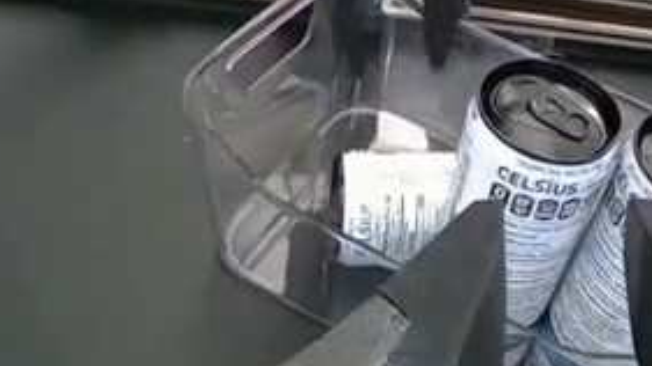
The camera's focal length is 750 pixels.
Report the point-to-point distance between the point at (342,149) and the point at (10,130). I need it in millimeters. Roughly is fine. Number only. 179
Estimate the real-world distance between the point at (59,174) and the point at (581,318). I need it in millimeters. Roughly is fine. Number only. 290
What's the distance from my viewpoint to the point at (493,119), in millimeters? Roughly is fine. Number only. 231
